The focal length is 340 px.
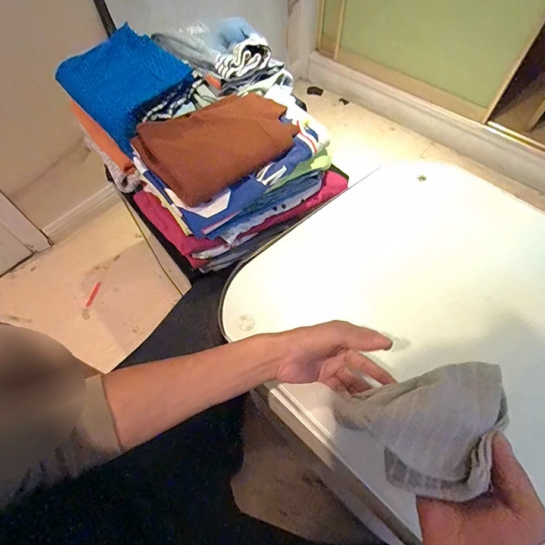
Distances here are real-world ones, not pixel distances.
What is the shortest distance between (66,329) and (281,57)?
1.579m

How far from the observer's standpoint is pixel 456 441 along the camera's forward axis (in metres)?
0.282

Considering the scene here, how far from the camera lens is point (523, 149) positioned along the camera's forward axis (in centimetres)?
141.0

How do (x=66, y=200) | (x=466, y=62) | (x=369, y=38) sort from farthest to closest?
(x=369, y=38) > (x=466, y=62) > (x=66, y=200)

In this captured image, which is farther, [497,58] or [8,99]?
[497,58]

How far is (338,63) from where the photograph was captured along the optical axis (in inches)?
65.42

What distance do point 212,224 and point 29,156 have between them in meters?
0.904

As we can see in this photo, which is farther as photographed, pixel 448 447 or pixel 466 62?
pixel 466 62

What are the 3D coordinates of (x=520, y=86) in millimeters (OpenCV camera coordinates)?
(947, -710, 1302)

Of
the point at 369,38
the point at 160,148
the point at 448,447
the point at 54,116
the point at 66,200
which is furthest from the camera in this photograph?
the point at 369,38

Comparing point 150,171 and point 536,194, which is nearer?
point 150,171

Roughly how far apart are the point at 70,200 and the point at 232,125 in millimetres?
957

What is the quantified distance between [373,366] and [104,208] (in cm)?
124.6

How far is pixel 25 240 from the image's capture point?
49.67 inches

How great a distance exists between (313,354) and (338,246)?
27.3 cm

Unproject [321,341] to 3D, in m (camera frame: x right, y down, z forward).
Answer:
(0.055, 0.078, 0.384)

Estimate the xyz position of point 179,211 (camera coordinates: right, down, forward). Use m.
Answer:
(-0.137, -0.090, 0.501)

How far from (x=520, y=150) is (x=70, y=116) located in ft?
5.459

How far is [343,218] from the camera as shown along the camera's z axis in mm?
624

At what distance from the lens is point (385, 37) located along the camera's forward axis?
151.7cm

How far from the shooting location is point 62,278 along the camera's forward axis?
4.050 ft

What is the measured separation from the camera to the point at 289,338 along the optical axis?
389 millimetres

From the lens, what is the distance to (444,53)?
1.404 meters
